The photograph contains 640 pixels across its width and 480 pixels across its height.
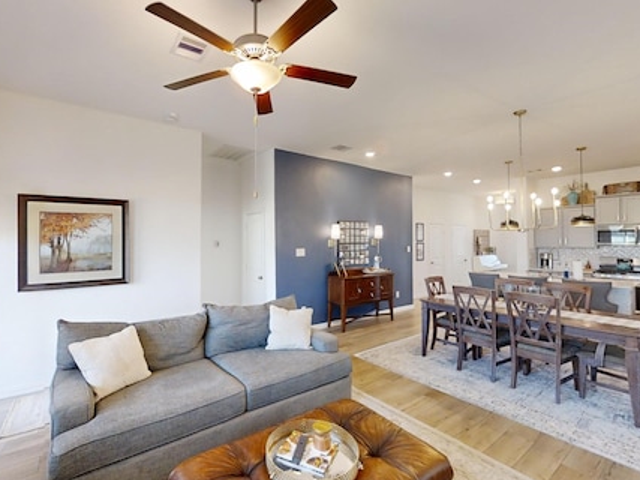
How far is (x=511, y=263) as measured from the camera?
9.00 m

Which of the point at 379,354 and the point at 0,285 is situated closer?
the point at 0,285

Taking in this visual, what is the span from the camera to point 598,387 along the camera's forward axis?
3.45 m

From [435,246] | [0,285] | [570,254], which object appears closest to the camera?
[0,285]

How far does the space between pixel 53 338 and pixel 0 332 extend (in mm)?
422

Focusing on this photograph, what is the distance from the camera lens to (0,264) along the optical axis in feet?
9.42

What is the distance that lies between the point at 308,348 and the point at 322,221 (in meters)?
3.00

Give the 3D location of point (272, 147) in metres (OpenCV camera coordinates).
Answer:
(-0.76, -1.41, 4.99)

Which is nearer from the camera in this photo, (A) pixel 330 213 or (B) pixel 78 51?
(B) pixel 78 51

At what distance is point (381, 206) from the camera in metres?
6.69

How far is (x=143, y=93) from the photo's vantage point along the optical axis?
3.01m

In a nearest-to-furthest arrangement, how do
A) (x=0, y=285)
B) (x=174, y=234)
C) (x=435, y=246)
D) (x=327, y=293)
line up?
(x=0, y=285) < (x=174, y=234) < (x=327, y=293) < (x=435, y=246)

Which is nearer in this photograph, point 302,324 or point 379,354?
point 302,324

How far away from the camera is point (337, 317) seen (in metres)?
5.90

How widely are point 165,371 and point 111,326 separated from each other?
534 millimetres

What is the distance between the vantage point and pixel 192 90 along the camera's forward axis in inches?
118

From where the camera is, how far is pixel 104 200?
3413 mm

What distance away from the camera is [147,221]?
3754 millimetres

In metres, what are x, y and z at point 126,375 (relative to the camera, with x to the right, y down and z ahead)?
(-1.34, 0.93, 2.18)

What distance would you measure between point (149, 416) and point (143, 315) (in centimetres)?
213

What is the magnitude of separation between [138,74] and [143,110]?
0.84 meters

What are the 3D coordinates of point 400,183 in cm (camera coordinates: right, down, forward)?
(162, -118, 708)

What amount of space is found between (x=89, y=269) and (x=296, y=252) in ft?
9.36
